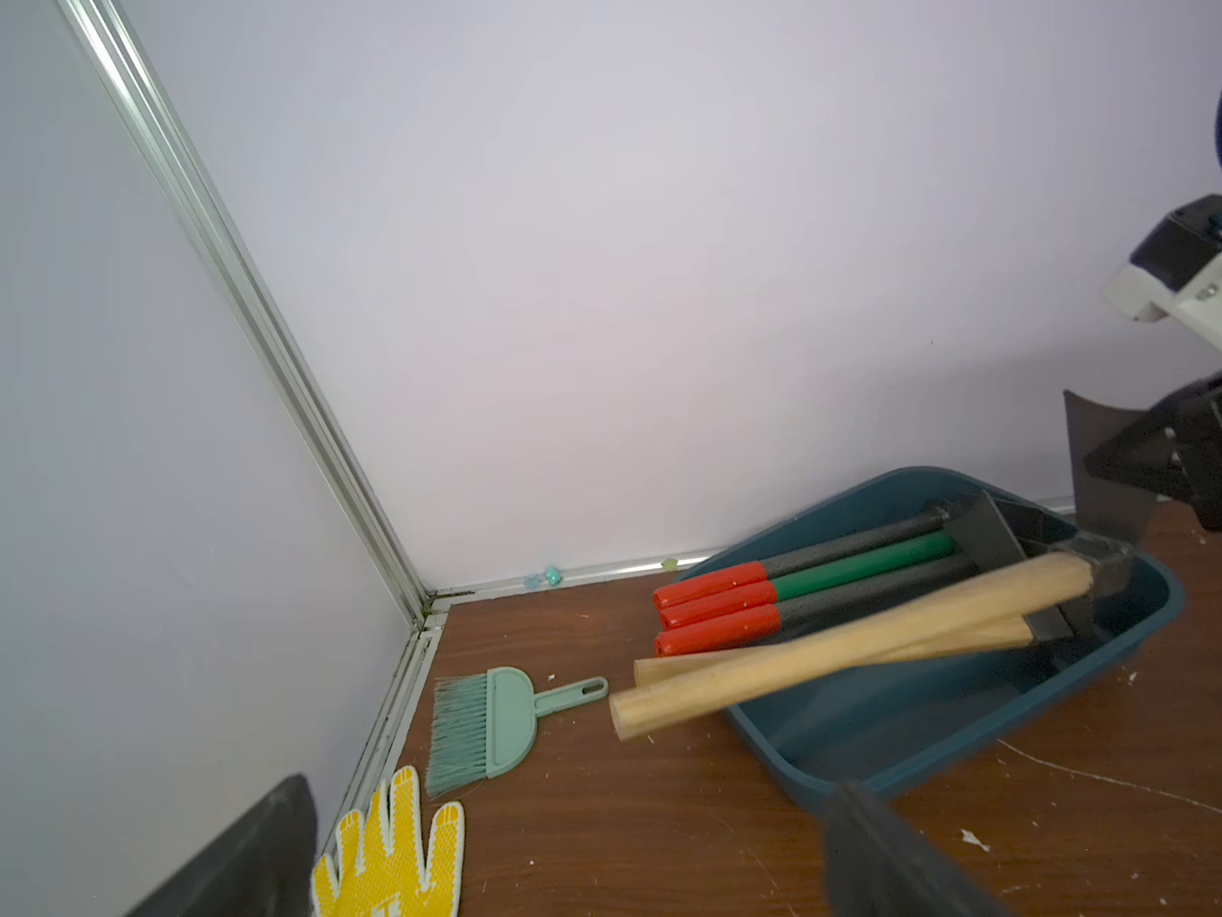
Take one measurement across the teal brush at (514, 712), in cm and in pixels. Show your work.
Real size ≈ 19.0 cm
Edges: (431, 739), (607, 684)
Size in the image = √((607 − 431)² + (739 − 684)²) = 184 px
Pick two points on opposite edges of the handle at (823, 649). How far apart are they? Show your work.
Real size ≈ 33.1 cm
Edges: (611, 716), (1091, 567)
Size in the image = √((1091 − 611)² + (716 − 567)²) = 503 px
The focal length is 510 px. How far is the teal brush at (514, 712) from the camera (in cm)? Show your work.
Distance = focal length × real size / size in the image = 510 × 19.0 / 184 = 52.7 cm
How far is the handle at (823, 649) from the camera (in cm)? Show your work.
Distance = focal length × real size / size in the image = 510 × 33.1 / 503 = 33.6 cm
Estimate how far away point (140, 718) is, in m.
0.374
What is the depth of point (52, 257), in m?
0.367
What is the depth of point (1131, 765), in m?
0.367
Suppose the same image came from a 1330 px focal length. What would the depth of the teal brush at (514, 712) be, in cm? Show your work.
Distance = focal length × real size / size in the image = 1330 × 19.0 / 184 = 137.3 cm
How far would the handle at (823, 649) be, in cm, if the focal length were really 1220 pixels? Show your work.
Distance = focal length × real size / size in the image = 1220 × 33.1 / 503 = 80.3 cm
